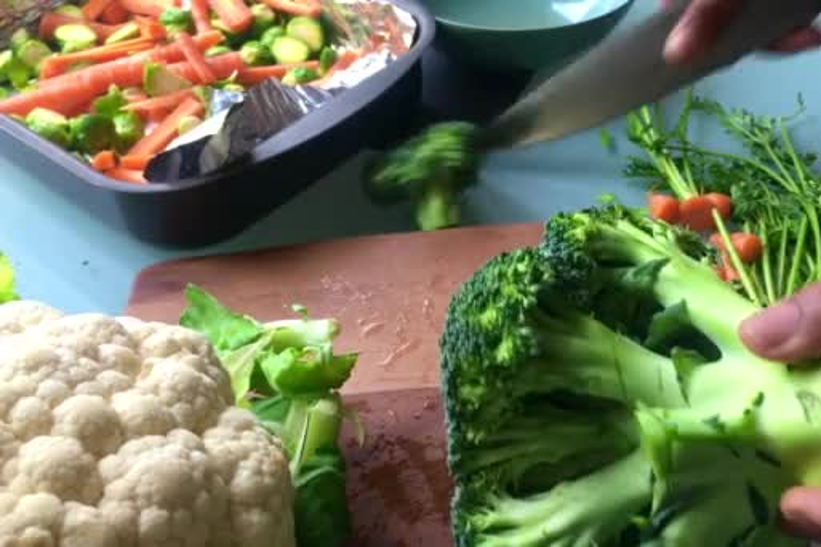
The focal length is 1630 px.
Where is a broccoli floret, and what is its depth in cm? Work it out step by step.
Position in the image: (429, 173)
Endpoints: (383, 203), (477, 133)
Span in the image = √((477 − 383)² + (203 − 133)²) = 117 px
Actual span ≈ 4.8 cm
Distance from the camera = focal length × actual span ÷ span in the image = 1630 × 4.8 ÷ 117 = 66.9 cm
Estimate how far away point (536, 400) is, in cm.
51.0
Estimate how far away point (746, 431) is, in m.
0.493
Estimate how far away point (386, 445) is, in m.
0.571
